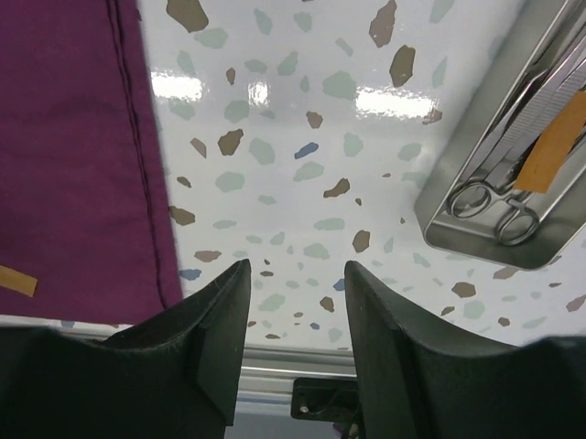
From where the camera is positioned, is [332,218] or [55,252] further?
[55,252]

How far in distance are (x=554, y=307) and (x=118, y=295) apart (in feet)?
1.18

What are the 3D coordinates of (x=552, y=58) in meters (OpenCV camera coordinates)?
(0.127, -0.084, 0.179)

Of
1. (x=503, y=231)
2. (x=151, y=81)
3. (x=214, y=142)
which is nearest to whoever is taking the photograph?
(x=151, y=81)

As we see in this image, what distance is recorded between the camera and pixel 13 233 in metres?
0.26

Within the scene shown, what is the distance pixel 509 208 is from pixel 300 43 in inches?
6.66

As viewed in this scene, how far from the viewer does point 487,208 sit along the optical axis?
231 millimetres

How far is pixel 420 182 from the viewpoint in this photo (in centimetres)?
22.8

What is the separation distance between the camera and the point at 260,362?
35.7 cm

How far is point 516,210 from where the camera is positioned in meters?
0.23

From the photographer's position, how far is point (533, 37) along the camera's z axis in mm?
157

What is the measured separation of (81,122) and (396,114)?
18.3 centimetres

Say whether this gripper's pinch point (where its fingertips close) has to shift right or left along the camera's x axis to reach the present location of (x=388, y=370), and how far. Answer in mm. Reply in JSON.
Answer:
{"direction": "right", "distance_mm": 21}

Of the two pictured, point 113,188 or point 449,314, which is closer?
point 113,188

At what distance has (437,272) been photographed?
27.3 centimetres

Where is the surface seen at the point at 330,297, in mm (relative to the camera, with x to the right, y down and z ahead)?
(24, 59, 295)

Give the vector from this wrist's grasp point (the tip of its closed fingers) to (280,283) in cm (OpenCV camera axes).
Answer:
(-1.4, 2.9, 13.8)

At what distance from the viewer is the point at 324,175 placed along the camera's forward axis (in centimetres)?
22.7

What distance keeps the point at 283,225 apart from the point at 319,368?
17.9 centimetres

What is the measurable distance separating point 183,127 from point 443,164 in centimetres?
15.5

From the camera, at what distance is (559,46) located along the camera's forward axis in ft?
0.58

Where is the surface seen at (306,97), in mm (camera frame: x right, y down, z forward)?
(3, -71, 199)

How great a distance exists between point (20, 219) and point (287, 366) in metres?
0.26

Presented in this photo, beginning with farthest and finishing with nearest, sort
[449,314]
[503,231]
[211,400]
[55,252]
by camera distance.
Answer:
[449,314] > [55,252] > [503,231] > [211,400]

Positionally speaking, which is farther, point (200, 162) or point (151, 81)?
point (200, 162)

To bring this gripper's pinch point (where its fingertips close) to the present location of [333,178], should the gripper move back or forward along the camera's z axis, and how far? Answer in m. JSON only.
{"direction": "forward", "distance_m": 0.080}

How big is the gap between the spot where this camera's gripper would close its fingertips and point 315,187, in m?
0.09
